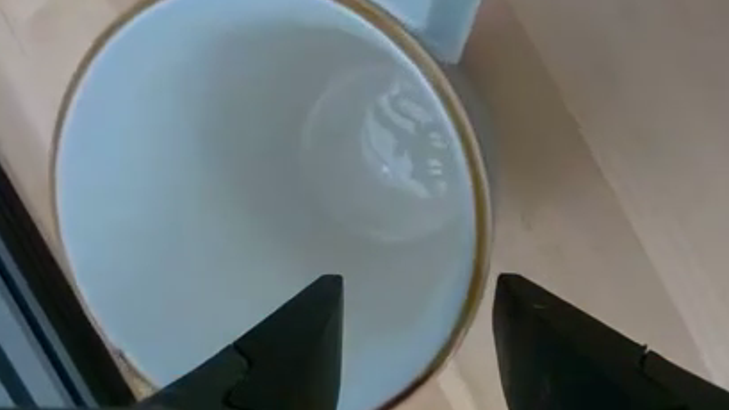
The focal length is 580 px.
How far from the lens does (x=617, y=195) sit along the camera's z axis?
0.662 feet

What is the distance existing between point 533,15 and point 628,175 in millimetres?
65

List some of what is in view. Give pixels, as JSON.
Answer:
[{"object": "white-grey mug", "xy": [273, 177]}]

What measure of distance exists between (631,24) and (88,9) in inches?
8.64

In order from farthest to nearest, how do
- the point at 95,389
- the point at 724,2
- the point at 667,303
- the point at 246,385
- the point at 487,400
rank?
the point at 95,389
the point at 487,400
the point at 667,303
the point at 724,2
the point at 246,385

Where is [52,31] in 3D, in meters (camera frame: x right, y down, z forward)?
(-0.140, -0.078, 0.258)

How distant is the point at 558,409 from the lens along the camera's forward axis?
3.00 inches

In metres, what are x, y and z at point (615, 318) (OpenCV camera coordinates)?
(0.092, 0.041, 0.210)

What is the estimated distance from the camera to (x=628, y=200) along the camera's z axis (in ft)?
0.659

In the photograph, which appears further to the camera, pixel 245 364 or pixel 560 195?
pixel 560 195

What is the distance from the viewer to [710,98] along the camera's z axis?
0.615 feet

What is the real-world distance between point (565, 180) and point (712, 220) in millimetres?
50

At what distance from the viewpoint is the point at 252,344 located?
0.073m

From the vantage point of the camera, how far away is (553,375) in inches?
3.05

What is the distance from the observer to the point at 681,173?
19.4 cm

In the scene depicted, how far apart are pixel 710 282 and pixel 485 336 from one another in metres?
0.081

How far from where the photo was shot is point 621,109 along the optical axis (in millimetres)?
196

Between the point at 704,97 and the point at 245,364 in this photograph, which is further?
the point at 704,97
